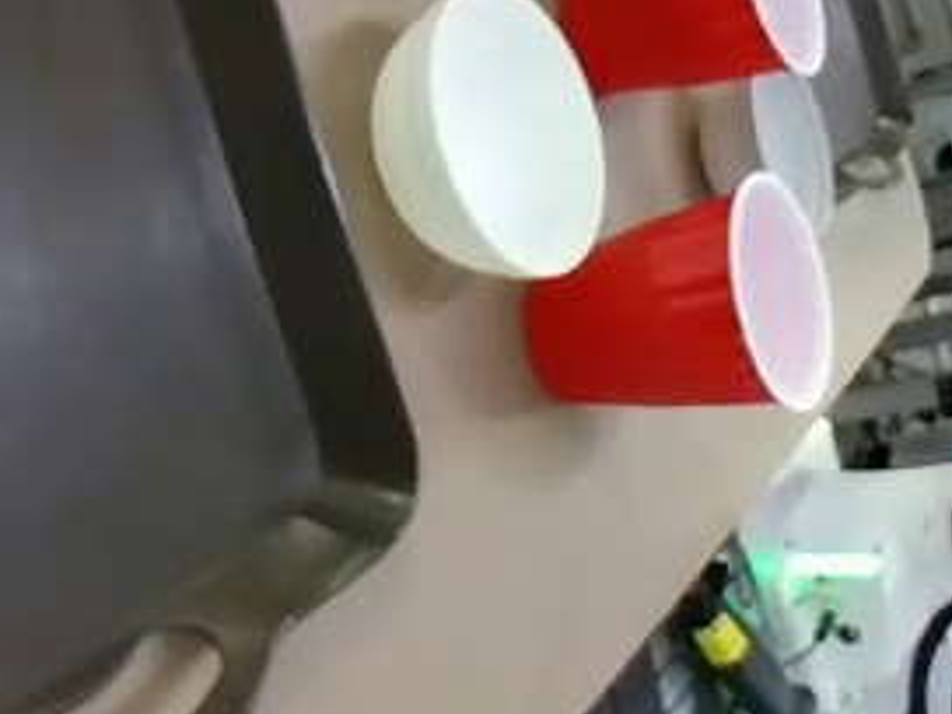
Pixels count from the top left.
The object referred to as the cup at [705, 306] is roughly 5.1 inches long.
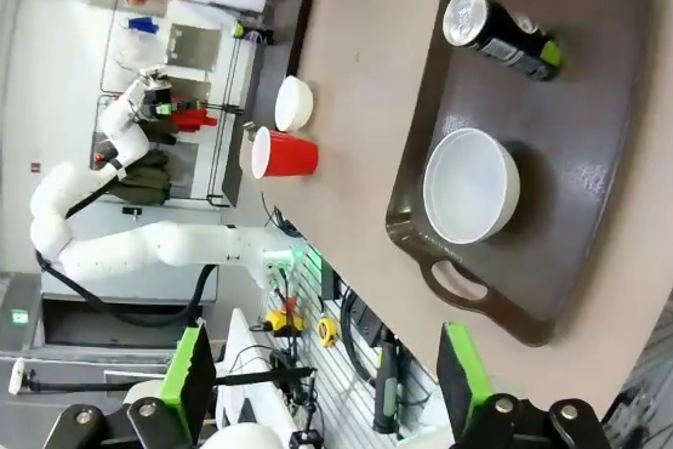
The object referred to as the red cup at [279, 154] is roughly 5.0 inches long.
